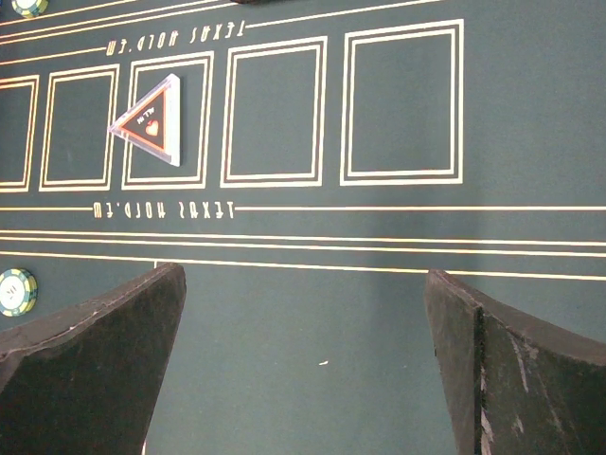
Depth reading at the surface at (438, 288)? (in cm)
About 12.8 centimeters
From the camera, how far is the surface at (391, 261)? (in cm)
About 25.9 centimeters
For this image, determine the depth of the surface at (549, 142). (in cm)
About 23.4 centimeters
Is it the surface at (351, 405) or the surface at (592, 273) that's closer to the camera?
The surface at (592, 273)
